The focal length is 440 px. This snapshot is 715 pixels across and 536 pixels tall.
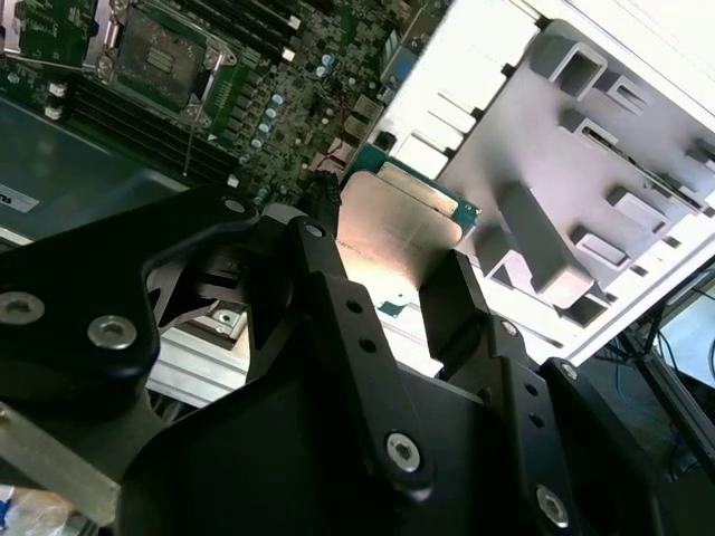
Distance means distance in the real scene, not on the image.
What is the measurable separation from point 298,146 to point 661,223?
335 millimetres

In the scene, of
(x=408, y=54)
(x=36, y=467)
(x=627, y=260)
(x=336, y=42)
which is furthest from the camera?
(x=627, y=260)

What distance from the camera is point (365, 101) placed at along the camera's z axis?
336 mm

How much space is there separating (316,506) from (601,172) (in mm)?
413

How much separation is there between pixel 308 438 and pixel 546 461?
0.043 m

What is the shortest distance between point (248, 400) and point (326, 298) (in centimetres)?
2.6

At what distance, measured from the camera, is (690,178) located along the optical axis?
0.386 metres

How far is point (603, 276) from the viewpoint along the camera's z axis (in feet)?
1.470

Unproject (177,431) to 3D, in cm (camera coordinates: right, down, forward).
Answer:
(-2.5, 2.3, 6.2)

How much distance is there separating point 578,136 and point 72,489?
0.384 meters

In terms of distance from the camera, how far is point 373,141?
216 mm

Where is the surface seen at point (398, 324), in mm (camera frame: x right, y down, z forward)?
(47, 67, 499)

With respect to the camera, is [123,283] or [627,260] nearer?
[123,283]

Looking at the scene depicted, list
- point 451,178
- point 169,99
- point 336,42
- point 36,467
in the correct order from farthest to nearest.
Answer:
point 451,178, point 169,99, point 336,42, point 36,467

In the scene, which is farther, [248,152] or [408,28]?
[248,152]

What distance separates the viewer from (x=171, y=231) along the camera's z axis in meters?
0.091

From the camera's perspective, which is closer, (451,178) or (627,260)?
(451,178)

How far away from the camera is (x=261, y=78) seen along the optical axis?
1.122 feet

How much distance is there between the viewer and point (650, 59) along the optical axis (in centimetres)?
33.7

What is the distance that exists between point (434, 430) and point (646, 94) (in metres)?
0.361

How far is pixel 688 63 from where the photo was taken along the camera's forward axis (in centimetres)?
33.9

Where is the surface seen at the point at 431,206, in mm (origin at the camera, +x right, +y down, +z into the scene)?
(25, -19, 147)

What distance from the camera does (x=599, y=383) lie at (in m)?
1.661
